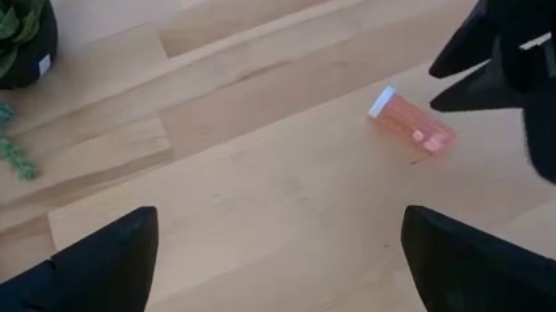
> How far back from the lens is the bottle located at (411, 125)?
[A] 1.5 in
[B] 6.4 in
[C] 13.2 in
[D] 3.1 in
C
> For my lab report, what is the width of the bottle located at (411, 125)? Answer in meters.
0.027 m
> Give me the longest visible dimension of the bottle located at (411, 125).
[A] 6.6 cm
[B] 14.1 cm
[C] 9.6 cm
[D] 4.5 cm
A
